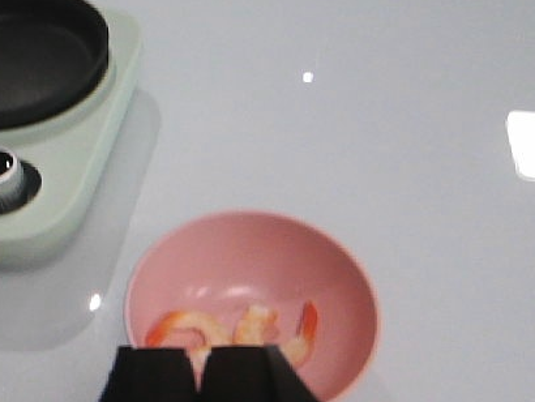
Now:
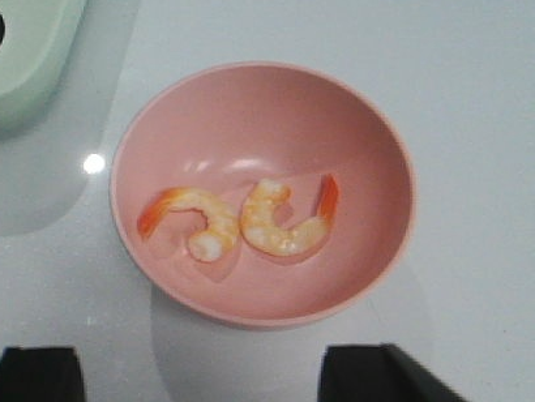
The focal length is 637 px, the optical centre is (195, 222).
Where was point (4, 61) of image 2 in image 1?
[38, 207]
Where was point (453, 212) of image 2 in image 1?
[417, 337]
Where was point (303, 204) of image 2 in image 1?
[288, 326]
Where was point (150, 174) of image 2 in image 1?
[156, 298]
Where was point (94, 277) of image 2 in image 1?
hidden
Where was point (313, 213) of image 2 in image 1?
[297, 334]
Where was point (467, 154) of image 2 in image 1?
[427, 289]
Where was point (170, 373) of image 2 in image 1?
out of view
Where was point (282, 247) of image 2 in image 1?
hidden
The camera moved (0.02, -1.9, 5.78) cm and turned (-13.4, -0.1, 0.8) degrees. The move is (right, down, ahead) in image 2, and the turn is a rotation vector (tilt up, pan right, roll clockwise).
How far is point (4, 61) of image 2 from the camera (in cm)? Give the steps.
Match in image 1: (38, 207)
Lens distortion: small
Corrected for the turn = (38, 207) rotated by (13.4, 0.1, -0.8) degrees = (33, 57)
Disparity in x = 33 - 4 = 29 px
Pixels from centre = 33 - 195 = -162 px
Depth = (focal length * move right - pixels from centre * move ahead) / disparity = (637 * 0.02 - (-162) * 5.78) / 29 = (12.74 - (-936.36)) / 29 = 949.1 / 29 = 32.7 cm
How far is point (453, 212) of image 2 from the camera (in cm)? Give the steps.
Match in image 1: (417, 337)
Lens distortion: small
Corrected for the turn = (417, 337) rotated by (13.4, 0.1, -0.8) degrees = (416, 184)
Disparity in x = 416 - 453 = -37 px
Pixels from centre = 416 - 195 = 221 px
Depth = (focal length * move right - pixels from centre * move ahead) / disparity = (637 * 0.02 - 221 * 5.78) / (-37) = (12.74 - 1277.38) / (-37) = -1264.64 / (-37) = 34.2 cm
